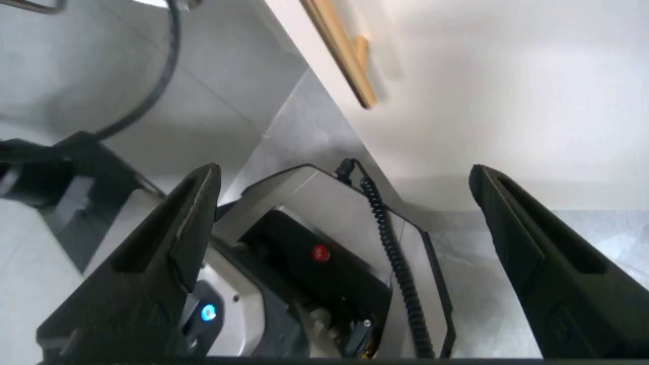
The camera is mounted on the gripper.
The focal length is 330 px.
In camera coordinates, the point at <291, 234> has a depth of 70 centimeters.
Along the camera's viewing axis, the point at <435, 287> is 64 centimeters out.
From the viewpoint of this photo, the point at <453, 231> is 68 centimeters away.
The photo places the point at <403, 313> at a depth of 61 centimeters.
